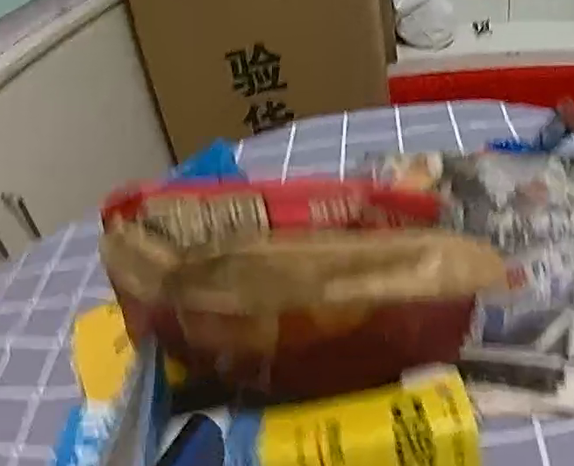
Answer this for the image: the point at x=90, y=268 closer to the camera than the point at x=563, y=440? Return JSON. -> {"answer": false}
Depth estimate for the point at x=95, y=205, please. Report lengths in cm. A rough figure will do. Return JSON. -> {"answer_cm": 86}
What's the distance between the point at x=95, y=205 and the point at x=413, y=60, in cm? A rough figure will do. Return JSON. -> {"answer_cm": 89}
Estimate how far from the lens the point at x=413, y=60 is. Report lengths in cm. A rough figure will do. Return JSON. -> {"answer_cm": 133}
